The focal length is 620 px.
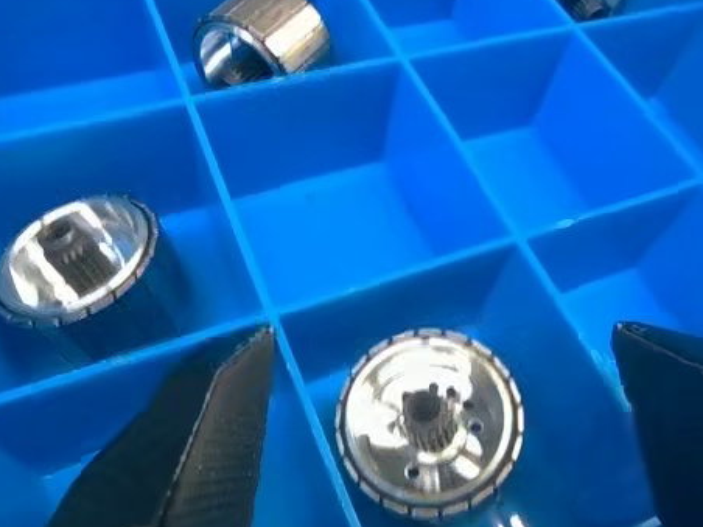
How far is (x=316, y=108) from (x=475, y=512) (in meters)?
0.10

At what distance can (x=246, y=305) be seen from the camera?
135 mm

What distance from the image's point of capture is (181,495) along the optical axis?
0.207 feet

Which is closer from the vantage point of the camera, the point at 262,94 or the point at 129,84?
the point at 262,94

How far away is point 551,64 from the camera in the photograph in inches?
6.89

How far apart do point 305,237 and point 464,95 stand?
6.1 centimetres

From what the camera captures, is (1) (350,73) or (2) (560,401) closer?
(2) (560,401)

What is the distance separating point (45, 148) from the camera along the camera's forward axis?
138 millimetres

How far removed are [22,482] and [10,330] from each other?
0.118ft

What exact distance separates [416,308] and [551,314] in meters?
0.03

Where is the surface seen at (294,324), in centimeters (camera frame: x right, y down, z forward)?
(-1.1, 1.2, 11.7)

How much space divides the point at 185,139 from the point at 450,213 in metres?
0.07

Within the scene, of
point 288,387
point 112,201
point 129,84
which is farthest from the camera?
point 129,84

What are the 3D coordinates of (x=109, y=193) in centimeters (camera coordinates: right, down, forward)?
(-5.8, -1.7, 15.2)

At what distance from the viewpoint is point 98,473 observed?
0.213 ft

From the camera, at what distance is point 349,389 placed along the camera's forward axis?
122 mm

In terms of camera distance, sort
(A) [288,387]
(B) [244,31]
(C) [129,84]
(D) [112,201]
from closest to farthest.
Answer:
(A) [288,387]
(D) [112,201]
(B) [244,31]
(C) [129,84]

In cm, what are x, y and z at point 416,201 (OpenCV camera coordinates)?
(1.8, -1.7, 16.6)

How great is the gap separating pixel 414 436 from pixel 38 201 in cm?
10.2

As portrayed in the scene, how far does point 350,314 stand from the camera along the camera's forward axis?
0.406 feet

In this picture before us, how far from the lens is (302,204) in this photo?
0.559 ft

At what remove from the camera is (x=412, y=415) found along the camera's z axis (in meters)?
0.12

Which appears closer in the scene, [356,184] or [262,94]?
[262,94]
